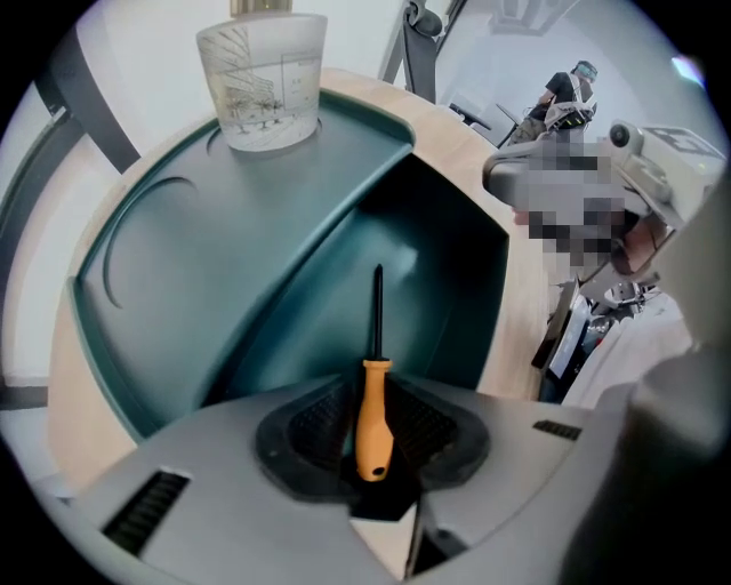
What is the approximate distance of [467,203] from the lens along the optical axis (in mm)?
123

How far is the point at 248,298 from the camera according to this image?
6.1 centimetres

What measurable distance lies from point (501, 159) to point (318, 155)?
10.5 cm

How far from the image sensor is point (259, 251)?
2.59 inches

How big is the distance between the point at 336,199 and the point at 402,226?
97mm

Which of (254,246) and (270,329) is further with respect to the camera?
(270,329)

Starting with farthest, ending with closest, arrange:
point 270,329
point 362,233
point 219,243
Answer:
point 362,233 > point 270,329 > point 219,243

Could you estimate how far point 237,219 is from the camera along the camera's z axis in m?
0.07

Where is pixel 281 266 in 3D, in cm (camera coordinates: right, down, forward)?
(-3.5, -1.0, 6.7)

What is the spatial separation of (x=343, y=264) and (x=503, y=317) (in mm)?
191

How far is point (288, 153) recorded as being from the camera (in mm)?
79

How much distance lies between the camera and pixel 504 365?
157mm

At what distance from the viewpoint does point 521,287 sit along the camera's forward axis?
0.631 feet

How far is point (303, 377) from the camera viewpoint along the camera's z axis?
0.11 metres

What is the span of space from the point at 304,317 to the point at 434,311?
0.11 m

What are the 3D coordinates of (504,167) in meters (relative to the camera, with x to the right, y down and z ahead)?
(0.075, -0.067, 0.066)

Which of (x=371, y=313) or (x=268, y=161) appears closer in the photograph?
(x=268, y=161)

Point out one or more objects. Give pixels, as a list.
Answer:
- screwdriver (372, 409)
